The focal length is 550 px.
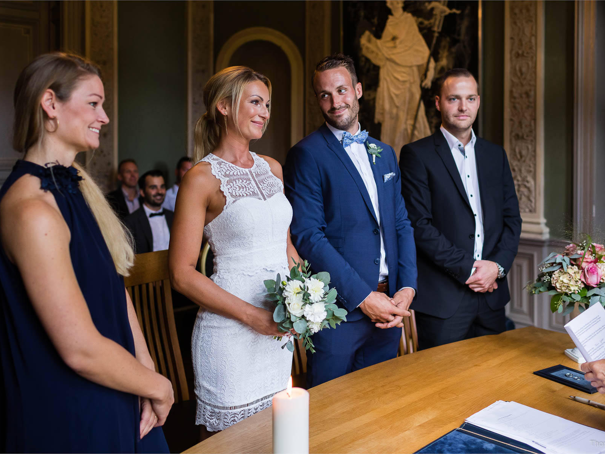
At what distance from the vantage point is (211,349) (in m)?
1.91

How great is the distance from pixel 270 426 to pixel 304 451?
35 cm

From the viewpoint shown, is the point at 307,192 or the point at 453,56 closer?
the point at 307,192

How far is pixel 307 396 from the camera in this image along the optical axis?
1051 mm

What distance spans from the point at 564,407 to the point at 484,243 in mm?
1298

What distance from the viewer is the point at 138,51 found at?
22.5 feet

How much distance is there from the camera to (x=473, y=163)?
280 cm

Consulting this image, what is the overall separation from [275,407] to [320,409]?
0.50m

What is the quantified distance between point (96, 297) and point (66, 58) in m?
0.53

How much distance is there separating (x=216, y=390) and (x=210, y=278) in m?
0.38

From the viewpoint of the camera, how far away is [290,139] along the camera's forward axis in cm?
730

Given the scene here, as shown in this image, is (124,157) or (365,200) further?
(124,157)

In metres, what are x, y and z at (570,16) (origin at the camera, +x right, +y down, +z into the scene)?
(2.12, -1.66, 4.35)

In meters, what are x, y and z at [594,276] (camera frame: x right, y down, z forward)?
(1.00, 0.17, 1.88)

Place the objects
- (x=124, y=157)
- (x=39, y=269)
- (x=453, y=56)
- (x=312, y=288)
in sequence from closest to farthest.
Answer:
1. (x=39, y=269)
2. (x=312, y=288)
3. (x=453, y=56)
4. (x=124, y=157)

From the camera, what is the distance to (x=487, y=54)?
16.2 ft

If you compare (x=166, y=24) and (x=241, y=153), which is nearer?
(x=241, y=153)

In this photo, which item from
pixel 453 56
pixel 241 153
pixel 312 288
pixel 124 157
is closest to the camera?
pixel 312 288

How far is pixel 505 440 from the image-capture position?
1.33 metres

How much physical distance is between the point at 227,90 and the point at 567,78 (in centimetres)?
349

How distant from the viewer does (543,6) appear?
4.45 metres

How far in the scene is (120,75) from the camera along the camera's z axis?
22.0 feet

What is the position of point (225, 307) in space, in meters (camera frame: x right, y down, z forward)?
(-0.25, 0.27, 1.83)
